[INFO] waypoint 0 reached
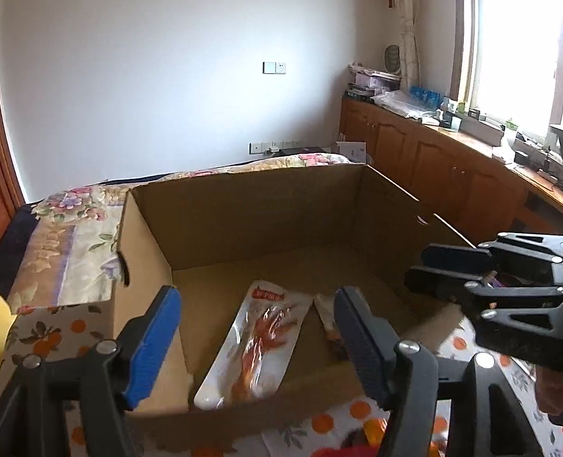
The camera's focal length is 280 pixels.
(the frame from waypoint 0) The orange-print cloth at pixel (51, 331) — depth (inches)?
Approximately 9.0 inches.
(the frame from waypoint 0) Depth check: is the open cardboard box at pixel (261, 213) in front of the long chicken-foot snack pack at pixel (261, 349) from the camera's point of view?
No.
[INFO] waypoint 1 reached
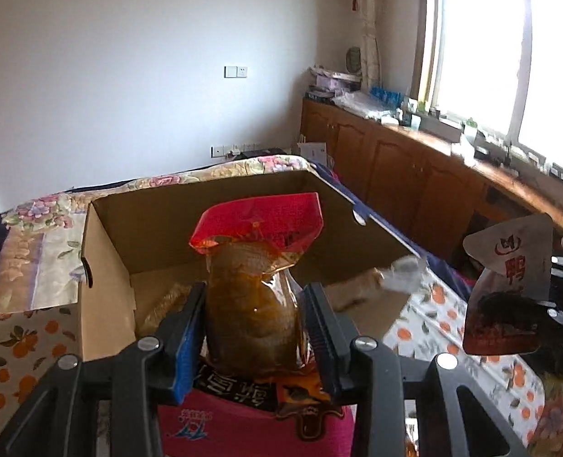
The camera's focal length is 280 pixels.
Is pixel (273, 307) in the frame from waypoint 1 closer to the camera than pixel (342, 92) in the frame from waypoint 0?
Yes.
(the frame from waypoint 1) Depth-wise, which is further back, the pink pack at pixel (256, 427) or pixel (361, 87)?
Pixel (361, 87).
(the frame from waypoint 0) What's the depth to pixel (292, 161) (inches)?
Approximately 49.7 inches.
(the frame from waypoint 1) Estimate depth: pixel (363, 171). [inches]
Approximately 69.8 inches.
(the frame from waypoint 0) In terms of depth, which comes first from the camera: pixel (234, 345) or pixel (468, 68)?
Pixel (234, 345).
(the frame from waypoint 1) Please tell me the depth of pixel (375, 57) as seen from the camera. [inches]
Approximately 67.4 inches.
